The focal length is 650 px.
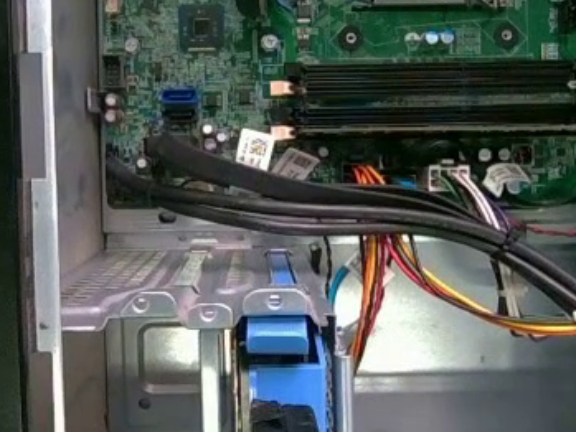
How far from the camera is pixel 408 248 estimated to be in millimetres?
264

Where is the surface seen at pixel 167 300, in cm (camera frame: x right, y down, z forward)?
(-3.2, 2.3, 17.5)

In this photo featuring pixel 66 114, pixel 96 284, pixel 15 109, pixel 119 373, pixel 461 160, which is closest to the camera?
pixel 15 109

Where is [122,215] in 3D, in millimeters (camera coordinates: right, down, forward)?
(-81, -1, 318)

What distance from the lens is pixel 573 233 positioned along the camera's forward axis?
32.7 centimetres

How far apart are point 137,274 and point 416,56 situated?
168mm

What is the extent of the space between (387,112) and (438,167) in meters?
0.04

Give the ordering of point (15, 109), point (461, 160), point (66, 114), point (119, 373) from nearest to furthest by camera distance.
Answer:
point (15, 109) < point (66, 114) < point (461, 160) < point (119, 373)

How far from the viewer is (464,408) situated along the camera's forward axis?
0.35 meters

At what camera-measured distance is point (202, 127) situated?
0.30 m

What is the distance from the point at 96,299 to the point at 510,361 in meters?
0.23

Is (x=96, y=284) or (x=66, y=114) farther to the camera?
(x=66, y=114)

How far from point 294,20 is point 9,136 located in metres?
0.18

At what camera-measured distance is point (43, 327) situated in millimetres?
165

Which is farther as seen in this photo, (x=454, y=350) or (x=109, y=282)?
(x=454, y=350)

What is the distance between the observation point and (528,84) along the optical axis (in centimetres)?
31.0

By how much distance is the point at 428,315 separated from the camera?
0.34m

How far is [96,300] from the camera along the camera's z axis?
0.19 meters

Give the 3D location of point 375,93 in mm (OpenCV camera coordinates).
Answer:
(41, -58, 306)

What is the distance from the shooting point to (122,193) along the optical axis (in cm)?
30.2

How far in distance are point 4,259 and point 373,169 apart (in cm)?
18.7

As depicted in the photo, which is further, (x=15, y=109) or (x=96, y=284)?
(x=96, y=284)

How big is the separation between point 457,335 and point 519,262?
0.09 meters
